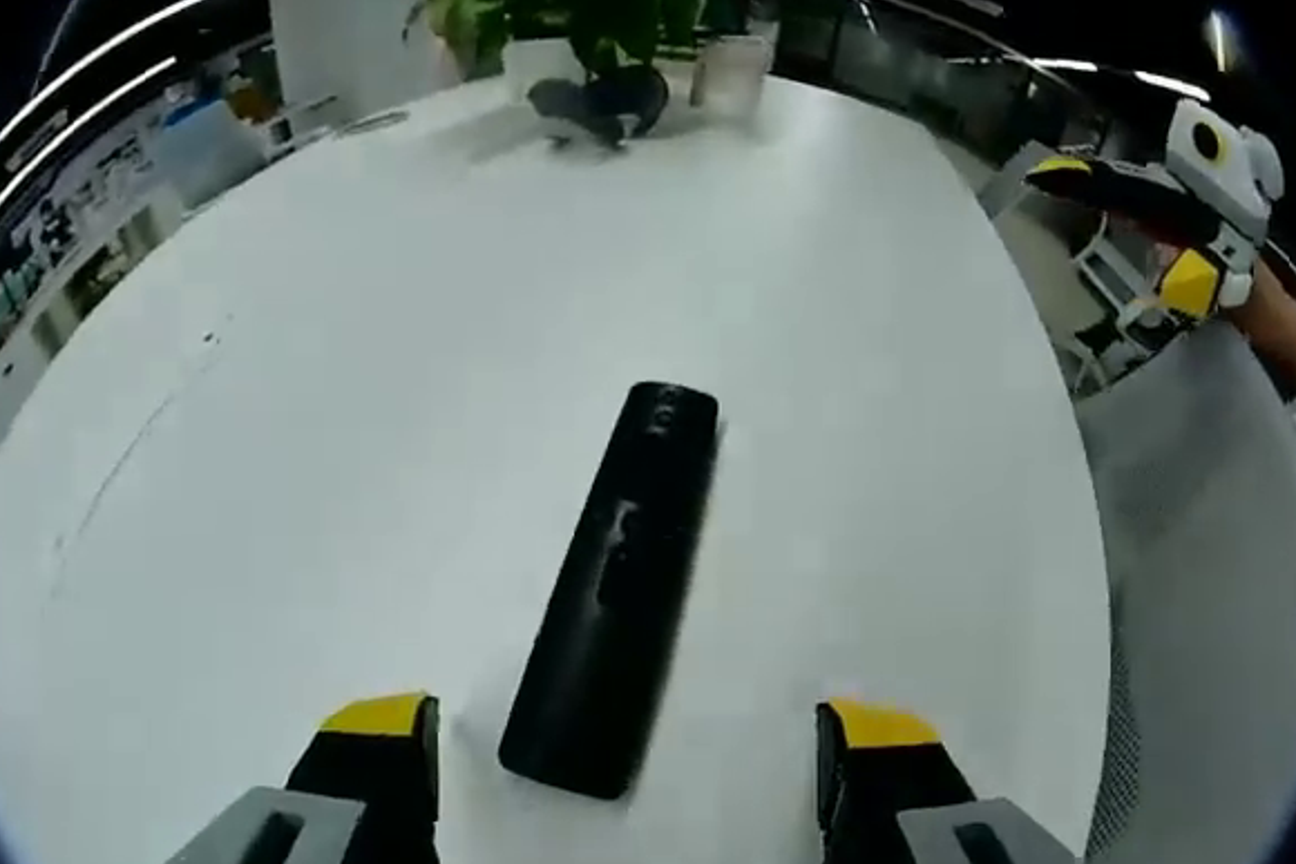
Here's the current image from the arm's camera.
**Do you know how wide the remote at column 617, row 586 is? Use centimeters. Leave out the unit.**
4.2

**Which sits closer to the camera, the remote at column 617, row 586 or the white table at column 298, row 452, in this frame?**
remote

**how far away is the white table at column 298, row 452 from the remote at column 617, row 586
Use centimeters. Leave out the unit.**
17.3

